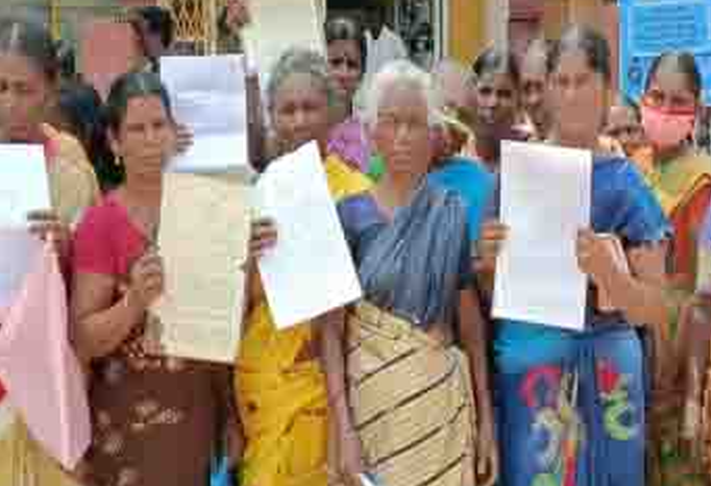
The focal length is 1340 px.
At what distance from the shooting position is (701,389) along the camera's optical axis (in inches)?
139

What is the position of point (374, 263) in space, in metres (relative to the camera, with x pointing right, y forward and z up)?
(0.04, 3.12, -0.05)

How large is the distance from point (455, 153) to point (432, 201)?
659mm

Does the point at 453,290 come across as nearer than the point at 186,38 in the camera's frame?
Yes

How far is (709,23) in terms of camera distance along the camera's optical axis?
22.3ft

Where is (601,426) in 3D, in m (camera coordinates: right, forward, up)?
(0.61, 3.32, -0.45)

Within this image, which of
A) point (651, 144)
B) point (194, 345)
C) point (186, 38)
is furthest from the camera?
point (186, 38)

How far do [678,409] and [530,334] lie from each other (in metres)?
0.66

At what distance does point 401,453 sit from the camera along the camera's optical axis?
3.10 metres

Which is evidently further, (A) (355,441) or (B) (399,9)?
(B) (399,9)

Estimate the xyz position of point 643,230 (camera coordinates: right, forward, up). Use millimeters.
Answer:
(689, 3209, 30)

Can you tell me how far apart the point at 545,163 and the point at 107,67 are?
3.19m

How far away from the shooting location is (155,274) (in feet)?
9.80

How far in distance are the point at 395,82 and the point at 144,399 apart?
0.95m

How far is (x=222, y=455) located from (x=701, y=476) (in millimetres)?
1314

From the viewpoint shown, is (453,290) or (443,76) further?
(443,76)

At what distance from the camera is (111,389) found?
10.4 feet

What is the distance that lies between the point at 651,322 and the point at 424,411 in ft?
1.95

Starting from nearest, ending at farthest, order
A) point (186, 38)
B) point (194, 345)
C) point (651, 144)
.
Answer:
point (194, 345) → point (651, 144) → point (186, 38)

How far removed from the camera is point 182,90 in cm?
318

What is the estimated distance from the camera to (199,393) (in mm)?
3232

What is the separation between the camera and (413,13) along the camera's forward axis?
11.9 metres

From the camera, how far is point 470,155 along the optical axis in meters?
4.03
